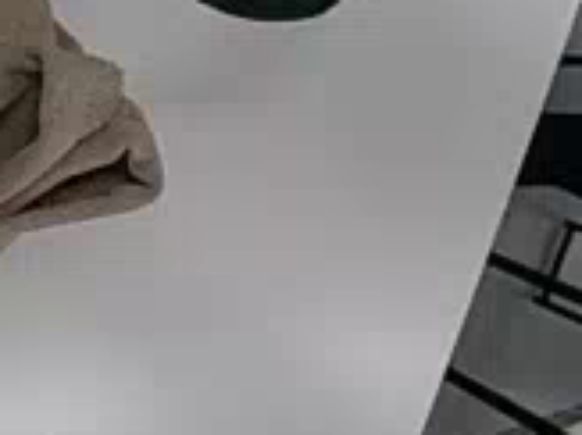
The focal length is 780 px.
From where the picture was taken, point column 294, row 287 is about 23.0 inches away.
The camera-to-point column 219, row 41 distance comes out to 17.8 inches.
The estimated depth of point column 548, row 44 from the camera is 28.6 inches.
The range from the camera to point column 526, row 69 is 28.2 inches.
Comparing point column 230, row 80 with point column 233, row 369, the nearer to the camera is point column 230, row 80.
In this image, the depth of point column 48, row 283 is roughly 16.5 inches.
